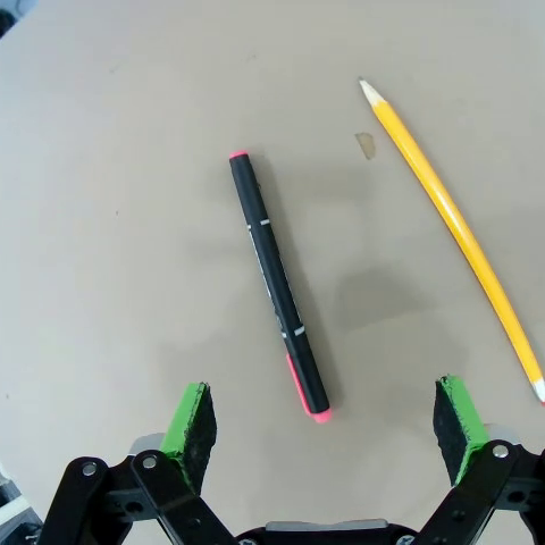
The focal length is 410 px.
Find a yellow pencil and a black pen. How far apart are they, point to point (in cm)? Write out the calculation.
Yellow pencil: at (453, 221), depth ≈ 17.2 cm
Black pen: at (278, 285), depth ≈ 18.4 cm
Difference in the image plane ≈ 8.2 cm
Depth difference = 18.4 − 17.2 = 1.2 cm
Total distance = √(difference in the image plane² + depth difference²) = √(8.2² + 1.2²) = 8.3 cm
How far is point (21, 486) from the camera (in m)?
0.26
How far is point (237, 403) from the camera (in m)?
0.21
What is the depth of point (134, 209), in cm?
19.6
